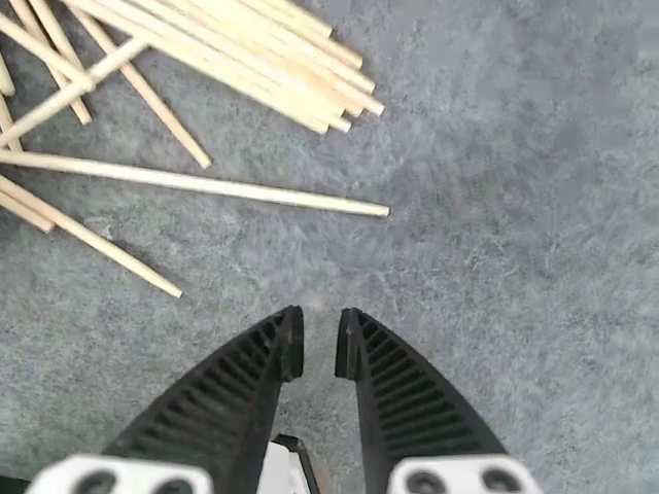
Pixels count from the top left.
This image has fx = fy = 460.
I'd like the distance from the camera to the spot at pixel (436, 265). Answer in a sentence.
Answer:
The spot at pixel (436, 265) has a depth from the camera of 0.239 m.
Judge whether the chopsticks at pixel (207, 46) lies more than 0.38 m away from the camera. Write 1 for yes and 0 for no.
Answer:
0
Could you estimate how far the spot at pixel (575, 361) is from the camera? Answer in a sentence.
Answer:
The depth of the spot at pixel (575, 361) is 0.256 m.
